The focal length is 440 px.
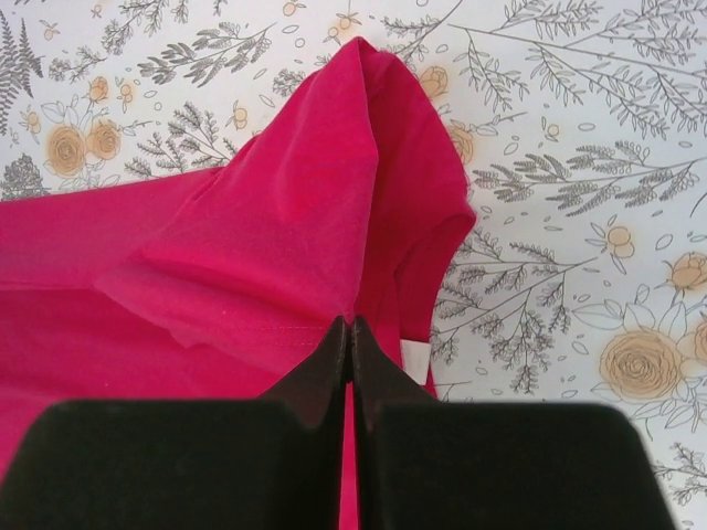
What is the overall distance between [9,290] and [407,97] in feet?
1.140

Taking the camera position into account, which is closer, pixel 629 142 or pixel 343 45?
pixel 629 142

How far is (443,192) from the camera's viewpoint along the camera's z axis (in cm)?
24.4

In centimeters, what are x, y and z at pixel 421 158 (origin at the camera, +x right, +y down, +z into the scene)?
(3.8, -6.3, 24.6)

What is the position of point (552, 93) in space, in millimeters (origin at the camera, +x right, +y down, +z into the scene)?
(108, -96, 234)

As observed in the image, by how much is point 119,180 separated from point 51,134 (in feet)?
0.258

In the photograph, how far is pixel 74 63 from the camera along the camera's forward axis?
13.06 inches

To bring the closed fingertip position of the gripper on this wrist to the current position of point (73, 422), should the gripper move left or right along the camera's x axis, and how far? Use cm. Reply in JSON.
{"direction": "left", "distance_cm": 2.0}

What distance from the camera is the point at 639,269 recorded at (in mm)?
230

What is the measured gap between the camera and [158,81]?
310 mm

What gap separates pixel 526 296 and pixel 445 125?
110 mm

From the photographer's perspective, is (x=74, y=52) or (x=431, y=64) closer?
(x=431, y=64)

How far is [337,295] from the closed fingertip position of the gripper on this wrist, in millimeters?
26

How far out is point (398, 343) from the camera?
25.6cm

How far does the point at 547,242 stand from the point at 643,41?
4.38 inches

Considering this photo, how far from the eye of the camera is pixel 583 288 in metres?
0.239

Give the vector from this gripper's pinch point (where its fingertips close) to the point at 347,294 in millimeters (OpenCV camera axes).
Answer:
(-1, -10, 22)

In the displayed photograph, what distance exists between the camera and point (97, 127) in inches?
13.02

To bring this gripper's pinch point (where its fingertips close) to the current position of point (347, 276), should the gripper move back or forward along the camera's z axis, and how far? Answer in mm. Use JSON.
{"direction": "forward", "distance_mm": 24}

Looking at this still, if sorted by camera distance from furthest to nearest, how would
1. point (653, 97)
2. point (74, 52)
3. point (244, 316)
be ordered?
1. point (74, 52)
2. point (653, 97)
3. point (244, 316)

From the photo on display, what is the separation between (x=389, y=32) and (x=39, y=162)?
11.84 inches

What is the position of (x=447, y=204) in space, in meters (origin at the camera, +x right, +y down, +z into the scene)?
(0.053, -0.037, 0.243)

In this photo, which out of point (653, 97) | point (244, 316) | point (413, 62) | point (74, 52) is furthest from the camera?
point (74, 52)

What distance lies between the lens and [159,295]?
0.680ft

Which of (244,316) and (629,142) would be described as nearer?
(244,316)

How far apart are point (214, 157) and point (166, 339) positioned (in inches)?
5.36

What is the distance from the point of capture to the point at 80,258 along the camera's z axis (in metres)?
0.329
